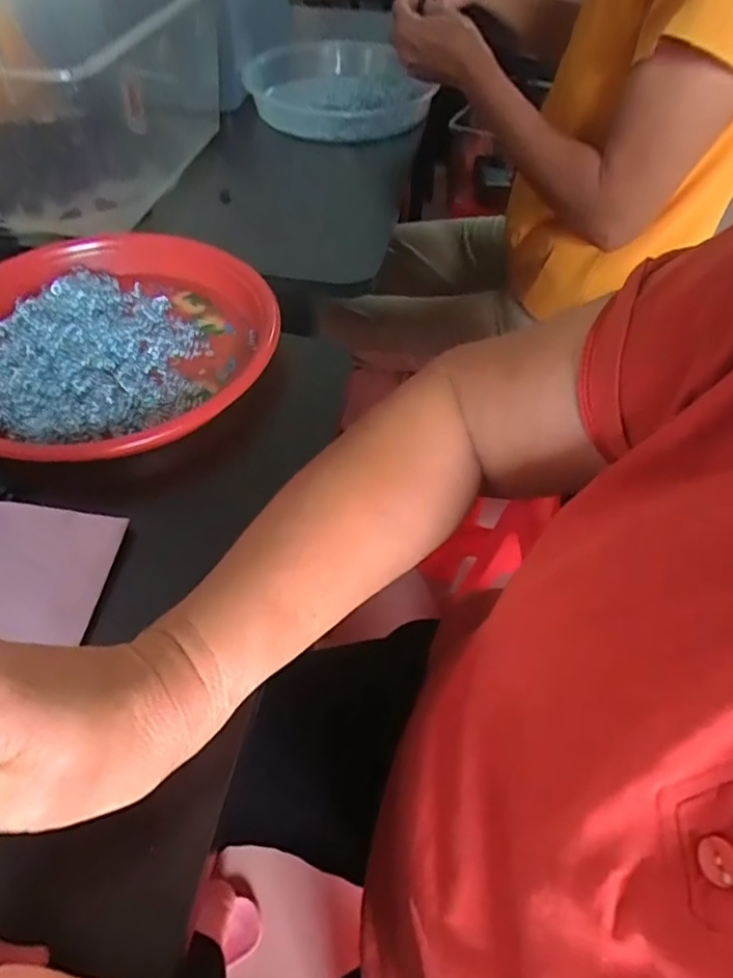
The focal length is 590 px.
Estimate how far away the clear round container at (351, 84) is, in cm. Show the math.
Edges: (243, 86), (437, 86)
True size ≈ 22.6 cm
Size in the image = 437 − 243 = 194 px
Depth = focal length × true size / size in the image = 590 × 22.6 / 194 = 68.7 cm
